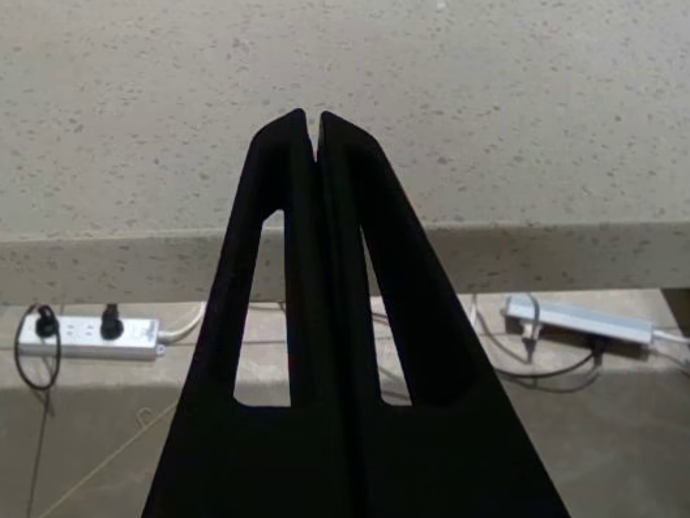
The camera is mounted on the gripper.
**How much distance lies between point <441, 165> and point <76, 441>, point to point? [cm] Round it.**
approx 109 cm

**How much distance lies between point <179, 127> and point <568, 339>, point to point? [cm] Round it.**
approx 118 cm

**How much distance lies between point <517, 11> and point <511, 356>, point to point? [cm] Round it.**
approx 101 cm

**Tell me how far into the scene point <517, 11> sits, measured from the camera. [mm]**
I'd say 446 mm.

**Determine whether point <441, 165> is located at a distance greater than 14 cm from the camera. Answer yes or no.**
yes

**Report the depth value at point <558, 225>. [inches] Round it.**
It's roughly 13 in from the lens.

